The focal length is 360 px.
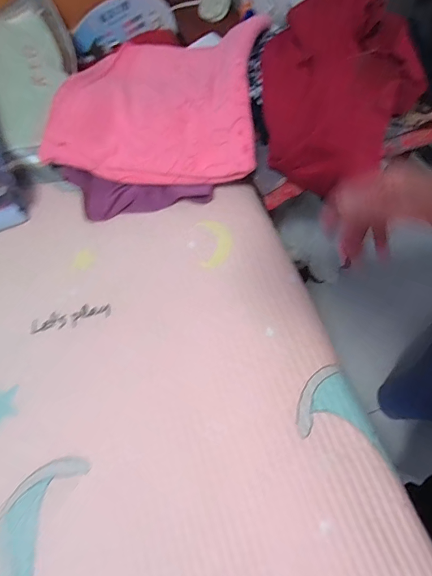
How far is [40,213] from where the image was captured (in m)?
0.567

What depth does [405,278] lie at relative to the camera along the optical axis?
3.024 ft

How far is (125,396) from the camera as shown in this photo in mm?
446

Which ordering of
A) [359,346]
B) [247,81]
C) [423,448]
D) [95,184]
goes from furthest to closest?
[423,448]
[359,346]
[95,184]
[247,81]

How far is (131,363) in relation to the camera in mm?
465

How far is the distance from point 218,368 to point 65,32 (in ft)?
2.241

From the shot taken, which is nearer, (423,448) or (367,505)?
(367,505)

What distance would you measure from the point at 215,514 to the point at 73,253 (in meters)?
0.399

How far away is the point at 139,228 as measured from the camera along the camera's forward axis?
0.541m

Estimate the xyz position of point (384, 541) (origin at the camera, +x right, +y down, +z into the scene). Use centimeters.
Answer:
(17.2, 25.8, 36.4)

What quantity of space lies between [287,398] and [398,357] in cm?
66.0

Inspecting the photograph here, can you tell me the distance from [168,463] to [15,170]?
50.6 centimetres

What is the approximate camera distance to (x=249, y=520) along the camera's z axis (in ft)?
1.270

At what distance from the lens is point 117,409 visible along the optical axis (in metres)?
0.439

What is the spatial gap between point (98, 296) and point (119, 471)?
0.228 meters

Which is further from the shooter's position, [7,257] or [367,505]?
[7,257]

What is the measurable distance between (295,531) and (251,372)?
0.171 metres

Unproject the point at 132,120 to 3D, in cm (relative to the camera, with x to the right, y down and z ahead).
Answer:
(-13.0, -25.9, 55.2)

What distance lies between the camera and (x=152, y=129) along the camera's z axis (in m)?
0.542

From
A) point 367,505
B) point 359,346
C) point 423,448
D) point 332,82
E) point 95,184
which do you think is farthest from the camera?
point 423,448

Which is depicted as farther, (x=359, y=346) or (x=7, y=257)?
(x=359, y=346)

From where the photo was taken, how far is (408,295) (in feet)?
3.061

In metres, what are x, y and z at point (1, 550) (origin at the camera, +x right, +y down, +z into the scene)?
(-0.228, 0.280, 0.380)
